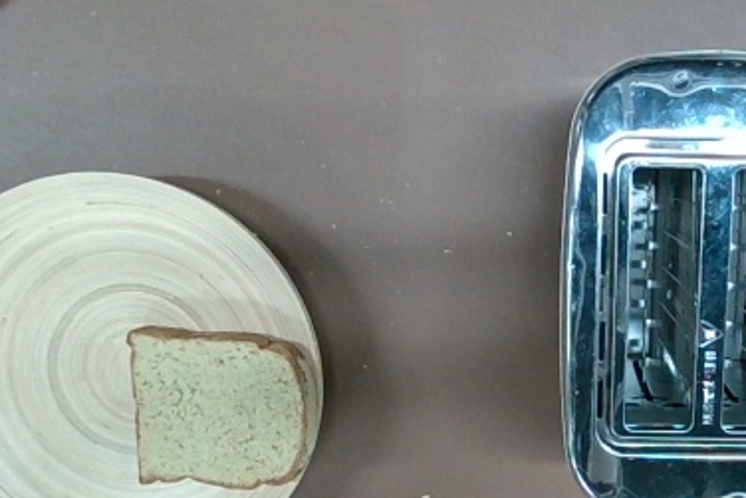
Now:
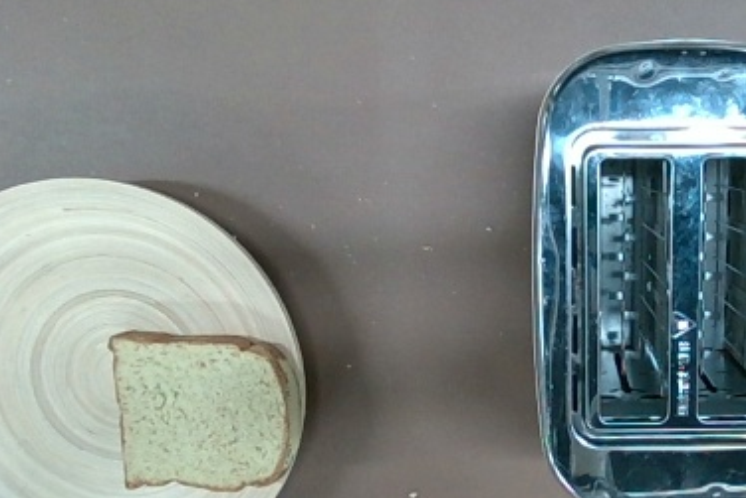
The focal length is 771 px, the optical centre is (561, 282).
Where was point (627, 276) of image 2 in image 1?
[650, 284]
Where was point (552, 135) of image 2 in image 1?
[585, 142]
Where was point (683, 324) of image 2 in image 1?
[710, 333]
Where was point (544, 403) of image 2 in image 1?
[569, 409]
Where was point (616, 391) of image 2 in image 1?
[637, 399]
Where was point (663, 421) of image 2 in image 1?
[687, 430]
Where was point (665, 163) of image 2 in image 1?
[696, 173]
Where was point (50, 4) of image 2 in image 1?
out of view
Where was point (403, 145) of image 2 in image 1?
[427, 148]
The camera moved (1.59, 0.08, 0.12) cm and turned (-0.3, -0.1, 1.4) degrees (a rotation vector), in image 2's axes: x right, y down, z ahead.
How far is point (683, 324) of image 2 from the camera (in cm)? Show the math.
In image 1: (710, 333)
Lens distortion: small
With the camera's turn undone = (710, 333) rotated by (0.3, 0.1, -1.4) degrees = (713, 325)
Parallax in x = 713 - 683 = 30 px
Pixels from centre = 713 - 561 = 152 px
Depth = (focal length · move right - pixels from centre · move ahead) / parallax = (771 · 1.59 - 152 · 0.12) / 30 = (1225.89 - 18.24) / 30 = 1207.65 / 30 = 40.3 cm
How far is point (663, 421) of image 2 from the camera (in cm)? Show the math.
In image 1: (687, 430)
Lens distortion: small
With the camera's turn undone = (687, 430) rotated by (0.3, 0.1, -1.4) degrees = (692, 423)
Parallax in x = 692 - 663 = 29 px
Pixels from centre = 692 - 561 = 131 px
Depth = (focal length · move right - pixels from centre · move ahead) / parallax = (771 · 1.59 - 131 · 0.12) / 29 = (1225.89 - 15.72) / 29 = 1210.17 / 29 = 41.7 cm
